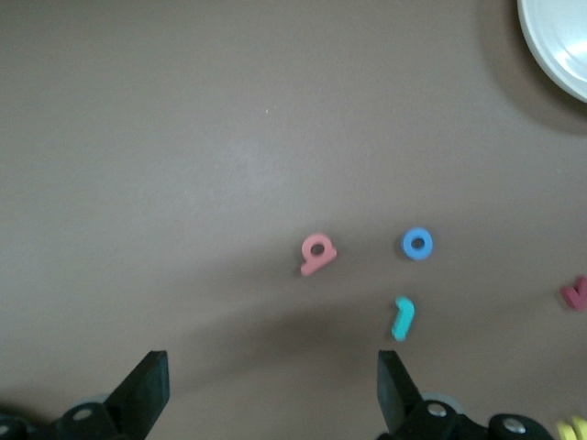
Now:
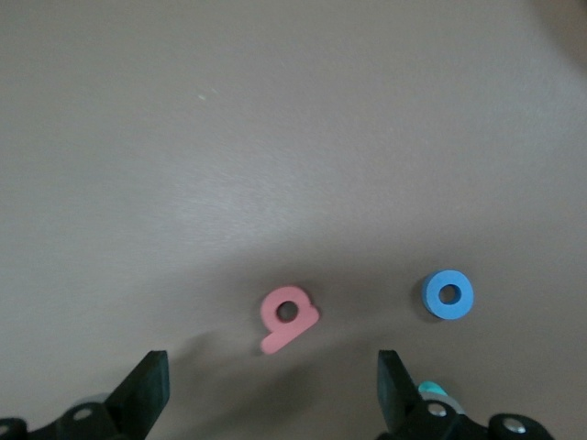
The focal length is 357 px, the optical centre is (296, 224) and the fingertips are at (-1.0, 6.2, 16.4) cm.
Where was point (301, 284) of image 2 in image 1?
[326, 233]
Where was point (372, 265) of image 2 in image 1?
[371, 224]
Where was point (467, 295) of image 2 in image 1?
[428, 245]
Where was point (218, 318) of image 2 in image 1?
[274, 253]
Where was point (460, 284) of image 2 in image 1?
[425, 237]
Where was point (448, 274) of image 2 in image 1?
[418, 231]
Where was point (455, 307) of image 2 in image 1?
[421, 252]
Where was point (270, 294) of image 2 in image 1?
[307, 238]
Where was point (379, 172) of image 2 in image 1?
[378, 165]
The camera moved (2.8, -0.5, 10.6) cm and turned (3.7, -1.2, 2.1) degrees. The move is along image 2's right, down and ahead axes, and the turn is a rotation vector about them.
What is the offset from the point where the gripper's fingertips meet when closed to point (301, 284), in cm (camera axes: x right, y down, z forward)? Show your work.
Same point in image 1: (326, 233)
Lens distortion: small
Without the rotation = (326, 233) rotated by (-3.7, 1.2, -2.1) degrees = (334, 255)
Disparity in x = 334 - 301 = 33 px
Pixels from centre = 334 - 296 = 38 px
Depth = (focal length * move right - pixels from centre * move ahead) / disparity = (357 * 2.8 - 38 * 10.6) / 33 = (999.6 - 402.8) / 33 = 596.8 / 33 = 18.1 cm
Right of the camera = (x - centre x) * depth / focal length = (301 - 296) * 18.1 / 357 = 0.3 cm
Down from the camera = (y - centre y) * depth / focal length = (284 - 224) * 18.1 / 357 = 3.0 cm
From the fingertips = (right, down, depth) - fingertips = (0.3, 3.0, 18.1) - (-1.0, 6.2, 16.4) = (1.3, -3.2, 1.7) cm
Between the fingers? no
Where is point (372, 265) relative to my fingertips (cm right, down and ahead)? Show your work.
Same point in image 1: (371, 224)
Lens distortion: small
Without the rotation = (371, 224) rotated by (-3.7, 1.2, -2.1) degrees = (379, 244)
Disparity in y = 244 - 265 = -21 px
Pixels from centre = 244 - 224 = 20 px
Depth = (focal length * move down - pixels from centre * move ahead) / disparity = (357 * (-0.5) - 20 * 10.6) / (-21) = (-178.5 - 212) / (-21) = -390.5 / (-21) = 18.6 cm
Right of the camera = (x - centre x) * depth / focal length = (372 - 296) * 18.6 / 357 = 4.0 cm
Down from the camera = (y - centre y) * depth / focal length = (265 - 224) * 18.6 / 357 = 2.1 cm
From the fingertips = (right, down, depth) - fingertips = (4.0, 2.1, 18.6) - (-1.0, 6.2, 16.4) = (5.0, -4.1, 2.2) cm
Between the fingers? no
